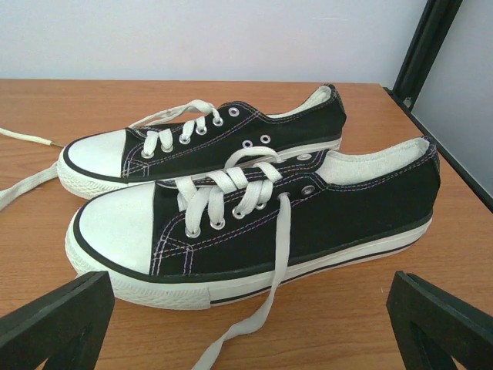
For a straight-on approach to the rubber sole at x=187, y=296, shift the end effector 4 cm left and 6 cm down.
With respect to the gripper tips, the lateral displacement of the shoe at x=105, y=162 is 11 cm left.
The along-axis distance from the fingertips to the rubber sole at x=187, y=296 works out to 6 cm.
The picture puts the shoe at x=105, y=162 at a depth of 23 cm.
